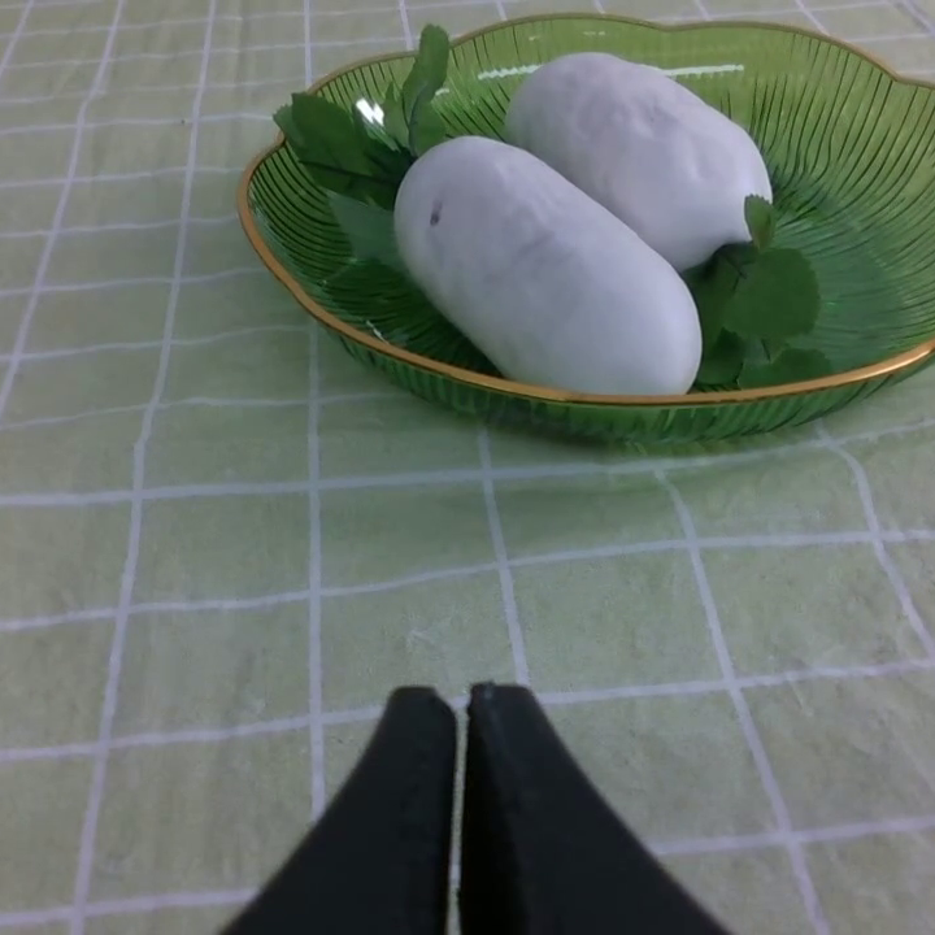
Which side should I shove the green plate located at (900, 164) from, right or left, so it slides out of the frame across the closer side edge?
Left
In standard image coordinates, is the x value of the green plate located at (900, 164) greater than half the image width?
Yes
